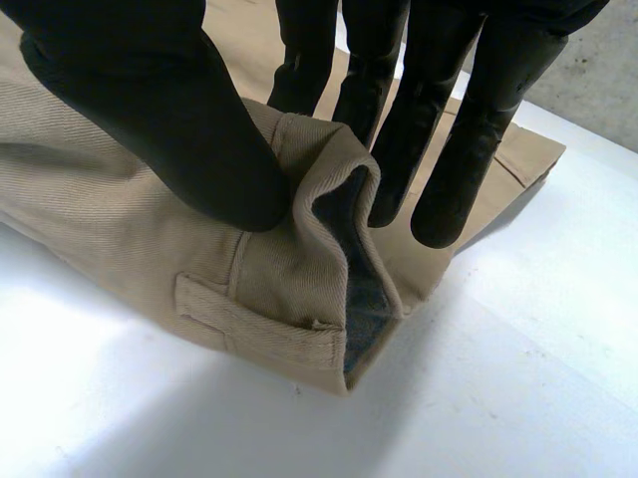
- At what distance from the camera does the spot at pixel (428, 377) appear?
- 5.9 inches, roughly.
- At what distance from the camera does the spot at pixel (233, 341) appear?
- 4.9 inches, roughly.
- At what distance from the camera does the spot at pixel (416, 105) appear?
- 5.2 inches, roughly.
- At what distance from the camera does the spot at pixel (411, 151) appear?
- 5.4 inches, roughly.
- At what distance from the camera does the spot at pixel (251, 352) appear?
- 4.9 inches, roughly.
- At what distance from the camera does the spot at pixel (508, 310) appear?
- 7.5 inches, roughly.
